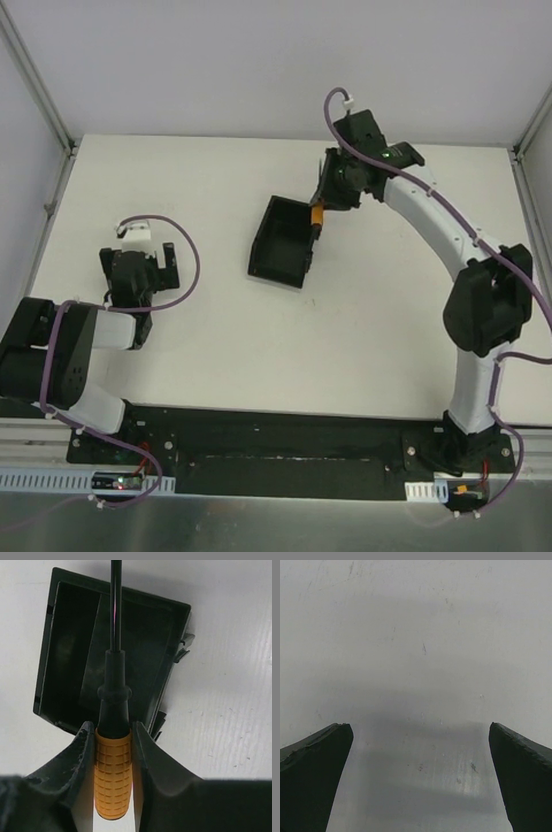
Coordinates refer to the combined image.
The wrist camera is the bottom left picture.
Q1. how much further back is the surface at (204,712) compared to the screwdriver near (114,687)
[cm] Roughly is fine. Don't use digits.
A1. seventeen centimetres

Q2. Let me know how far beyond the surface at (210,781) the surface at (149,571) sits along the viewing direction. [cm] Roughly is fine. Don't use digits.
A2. twenty-four centimetres

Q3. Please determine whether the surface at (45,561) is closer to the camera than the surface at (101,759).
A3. no

